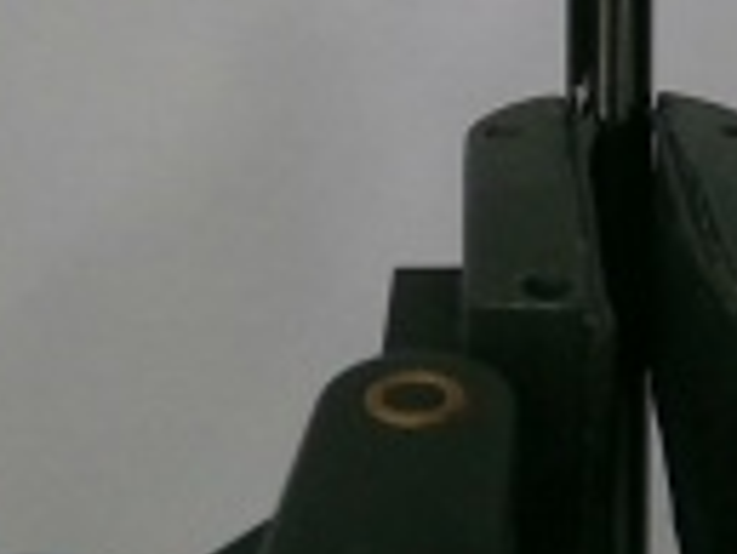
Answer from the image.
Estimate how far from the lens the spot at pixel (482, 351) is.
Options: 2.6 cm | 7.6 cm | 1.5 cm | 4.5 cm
7.6 cm
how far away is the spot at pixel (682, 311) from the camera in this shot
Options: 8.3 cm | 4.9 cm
8.3 cm
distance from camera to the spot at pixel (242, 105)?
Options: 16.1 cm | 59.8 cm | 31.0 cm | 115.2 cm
16.1 cm
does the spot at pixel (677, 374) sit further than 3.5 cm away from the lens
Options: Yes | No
Yes
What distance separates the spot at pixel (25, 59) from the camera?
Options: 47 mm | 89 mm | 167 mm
167 mm
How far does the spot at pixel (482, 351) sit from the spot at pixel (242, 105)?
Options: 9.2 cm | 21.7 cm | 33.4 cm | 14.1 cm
9.2 cm
